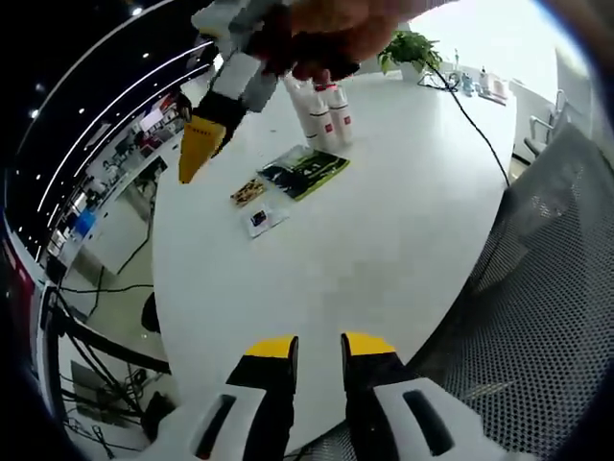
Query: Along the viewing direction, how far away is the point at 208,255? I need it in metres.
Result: 0.272 m
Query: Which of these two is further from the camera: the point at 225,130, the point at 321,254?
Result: the point at 321,254
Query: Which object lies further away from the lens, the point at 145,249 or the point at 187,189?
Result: the point at 145,249
